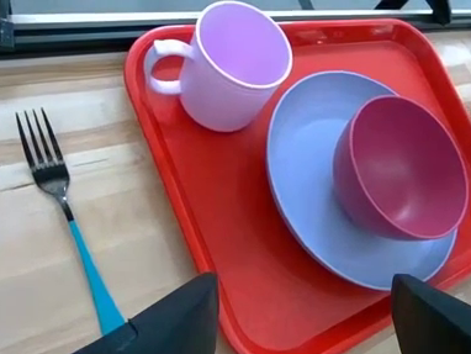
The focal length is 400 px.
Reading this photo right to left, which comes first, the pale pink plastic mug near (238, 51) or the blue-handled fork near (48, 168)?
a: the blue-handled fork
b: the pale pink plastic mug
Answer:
b
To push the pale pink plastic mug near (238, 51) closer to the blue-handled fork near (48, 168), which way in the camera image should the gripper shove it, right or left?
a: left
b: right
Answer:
a
